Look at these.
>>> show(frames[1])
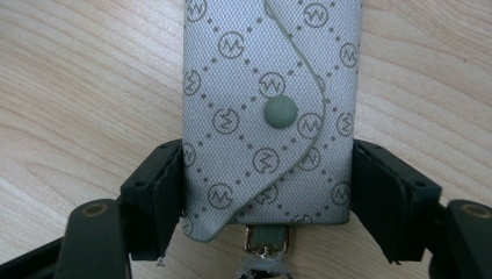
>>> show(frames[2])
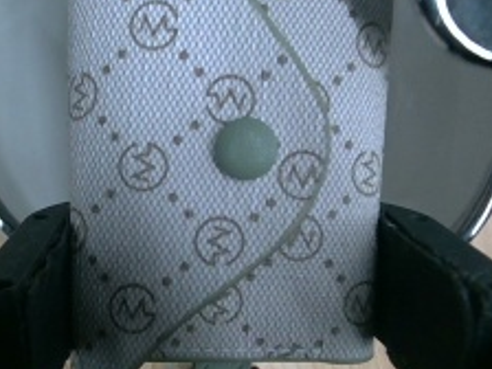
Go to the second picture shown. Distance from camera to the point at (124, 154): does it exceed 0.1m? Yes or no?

no

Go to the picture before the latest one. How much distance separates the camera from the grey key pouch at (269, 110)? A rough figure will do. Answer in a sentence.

The scene depth at the grey key pouch at (269, 110) is 0.07m.

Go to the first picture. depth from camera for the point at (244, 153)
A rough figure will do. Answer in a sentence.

The point at (244, 153) sits 0.07m from the camera.

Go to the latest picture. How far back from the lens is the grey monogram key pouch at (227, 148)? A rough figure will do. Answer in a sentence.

The image puts the grey monogram key pouch at (227, 148) at a depth of 0.08m.

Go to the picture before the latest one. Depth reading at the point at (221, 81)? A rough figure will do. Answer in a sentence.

The image puts the point at (221, 81) at a depth of 0.07m.

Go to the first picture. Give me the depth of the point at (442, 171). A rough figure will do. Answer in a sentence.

The scene depth at the point at (442, 171) is 0.11m.

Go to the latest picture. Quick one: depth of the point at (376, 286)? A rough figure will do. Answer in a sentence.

Measured from the camera, the point at (376, 286) is 0.09m away.

